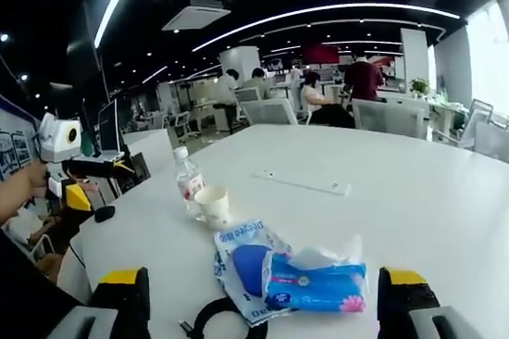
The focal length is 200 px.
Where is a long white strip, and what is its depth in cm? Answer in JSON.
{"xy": [267, 19], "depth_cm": 322.3}
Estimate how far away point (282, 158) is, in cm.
70.5
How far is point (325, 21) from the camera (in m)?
3.557
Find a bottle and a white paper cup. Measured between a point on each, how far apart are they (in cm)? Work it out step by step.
Bottle: pixel (190, 180), depth ≈ 41.2 cm
White paper cup: pixel (220, 219), depth ≈ 40.2 cm
Difference across the image ≈ 10.9 cm
Depth difference = 41.2 - 40.2 = 1.0 cm
Distance = sqrt(difference across the image^2 + depth difference^2) = sqrt(10.9^2 + 1.0^2) = 10.9 cm
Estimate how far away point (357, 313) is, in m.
0.208
